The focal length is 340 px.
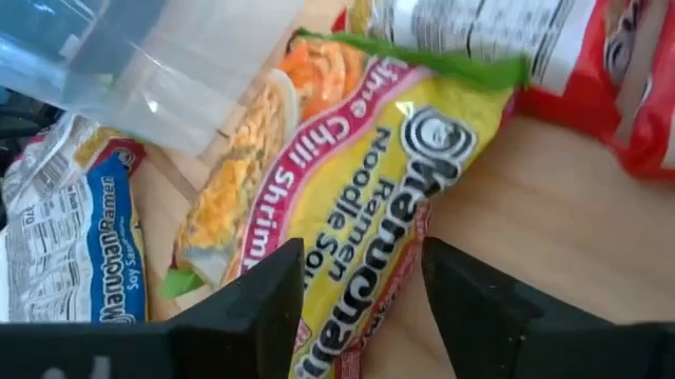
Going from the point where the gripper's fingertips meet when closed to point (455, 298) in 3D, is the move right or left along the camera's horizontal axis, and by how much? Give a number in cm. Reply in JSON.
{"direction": "right", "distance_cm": 1.9}

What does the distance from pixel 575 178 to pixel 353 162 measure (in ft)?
0.243

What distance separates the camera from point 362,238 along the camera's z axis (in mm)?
113

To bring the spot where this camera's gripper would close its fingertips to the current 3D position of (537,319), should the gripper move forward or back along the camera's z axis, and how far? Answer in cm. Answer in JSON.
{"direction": "back", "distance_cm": 5.0}

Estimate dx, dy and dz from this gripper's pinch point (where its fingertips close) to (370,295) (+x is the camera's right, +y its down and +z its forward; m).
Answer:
(0.001, 0.016, 0.004)

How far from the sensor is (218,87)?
0.212 meters

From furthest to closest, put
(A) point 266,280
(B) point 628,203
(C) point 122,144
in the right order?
(C) point 122,144 > (B) point 628,203 > (A) point 266,280

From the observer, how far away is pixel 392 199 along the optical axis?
113mm

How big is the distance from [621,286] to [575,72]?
0.210 ft

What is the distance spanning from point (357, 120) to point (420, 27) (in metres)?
0.041

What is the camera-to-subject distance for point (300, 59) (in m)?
0.150

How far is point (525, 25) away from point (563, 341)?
0.316 feet

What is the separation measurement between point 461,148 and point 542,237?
4.0cm

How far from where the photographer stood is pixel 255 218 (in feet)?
0.425

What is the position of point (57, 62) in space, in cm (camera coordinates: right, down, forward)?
(-12.9, -6.0, 15.8)

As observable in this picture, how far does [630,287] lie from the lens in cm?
9.7

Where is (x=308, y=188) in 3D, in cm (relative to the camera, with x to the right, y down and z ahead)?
(-0.9, -0.1, 12.3)

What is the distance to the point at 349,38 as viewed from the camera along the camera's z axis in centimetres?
14.0

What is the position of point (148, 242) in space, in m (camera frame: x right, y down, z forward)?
(-0.121, 0.034, 0.221)

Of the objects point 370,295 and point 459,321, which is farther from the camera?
point 370,295

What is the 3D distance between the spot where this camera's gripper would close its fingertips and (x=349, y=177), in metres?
0.026

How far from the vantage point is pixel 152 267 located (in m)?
0.210

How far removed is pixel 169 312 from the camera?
0.188 meters

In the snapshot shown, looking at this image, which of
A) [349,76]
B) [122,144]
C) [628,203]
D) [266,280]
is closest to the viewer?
[266,280]

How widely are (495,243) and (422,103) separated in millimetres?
55

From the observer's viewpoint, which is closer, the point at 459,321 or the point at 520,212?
the point at 459,321

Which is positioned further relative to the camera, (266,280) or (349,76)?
(349,76)
